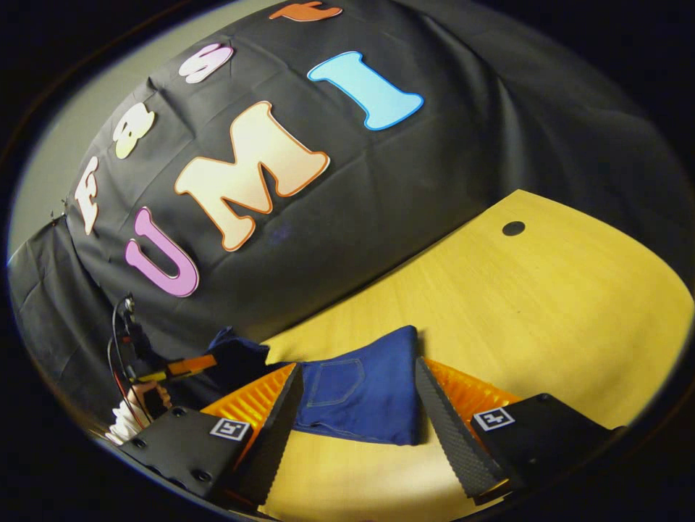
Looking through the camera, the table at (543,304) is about twenty-seven centimetres away.
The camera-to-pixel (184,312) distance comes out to sixty-five centimetres.
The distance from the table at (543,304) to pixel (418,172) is forty-one centimetres.
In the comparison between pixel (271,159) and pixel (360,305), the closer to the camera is pixel (271,159).
